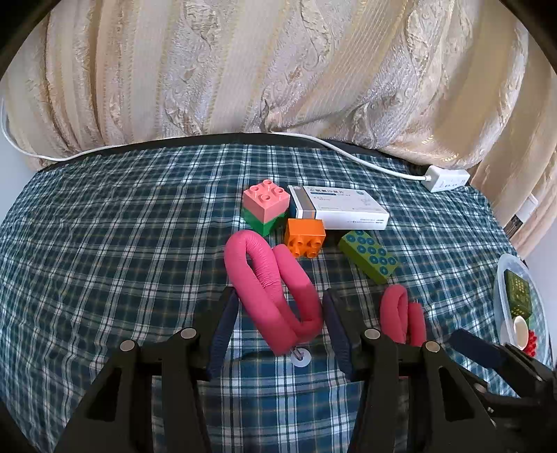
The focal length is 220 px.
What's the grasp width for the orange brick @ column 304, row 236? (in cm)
3.4 centimeters
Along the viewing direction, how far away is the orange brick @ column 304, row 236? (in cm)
17.6 centimeters
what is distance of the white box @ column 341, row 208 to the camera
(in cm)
19.8 centimeters
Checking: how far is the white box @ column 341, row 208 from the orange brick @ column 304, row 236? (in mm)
51 millimeters
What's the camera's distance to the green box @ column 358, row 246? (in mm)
194 millimeters
